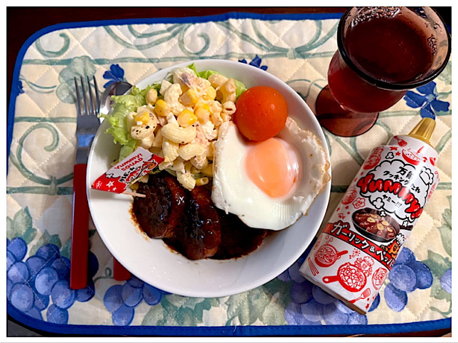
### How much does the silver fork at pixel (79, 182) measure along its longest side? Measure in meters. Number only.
0.195

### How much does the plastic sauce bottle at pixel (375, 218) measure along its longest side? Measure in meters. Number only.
0.169

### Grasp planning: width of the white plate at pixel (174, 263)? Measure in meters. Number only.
0.193

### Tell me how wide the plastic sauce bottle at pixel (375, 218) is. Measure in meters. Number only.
0.063

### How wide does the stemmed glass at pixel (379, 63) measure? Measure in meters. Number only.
0.077

